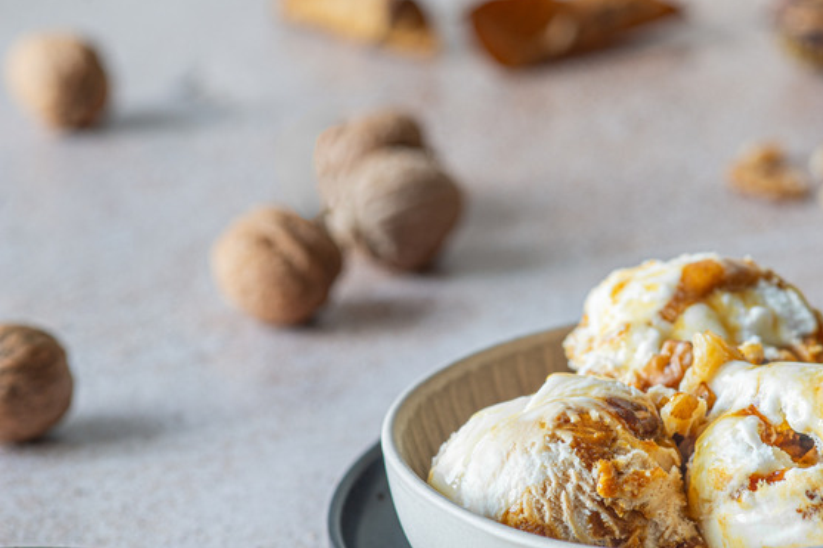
The walnut in shell near (395,207) width? Roughly is fine. Spell it out. Thirty-six millimetres
Between the maple walnut ice cream near (721,418) and the walnut in shell near (395,207), which is further from where the shot was taken? The walnut in shell
